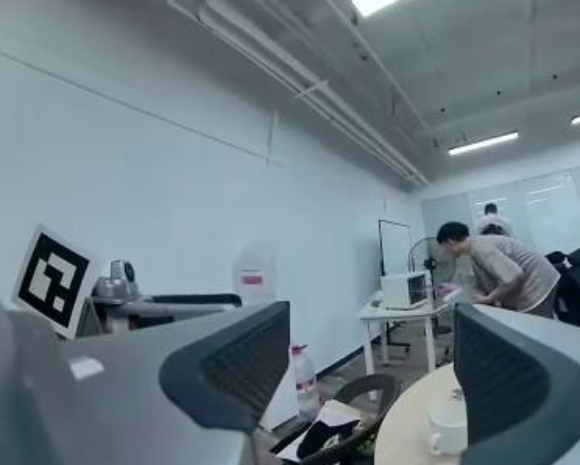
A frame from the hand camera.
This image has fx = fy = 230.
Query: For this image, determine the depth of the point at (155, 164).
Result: about 158.9 centimetres
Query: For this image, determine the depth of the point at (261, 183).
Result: about 216.9 centimetres
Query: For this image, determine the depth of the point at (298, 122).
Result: about 254.4 centimetres
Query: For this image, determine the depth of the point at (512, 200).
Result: about 305.9 centimetres
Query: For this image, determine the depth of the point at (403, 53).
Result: about 223.4 centimetres
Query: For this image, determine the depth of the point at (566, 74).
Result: about 144.4 centimetres
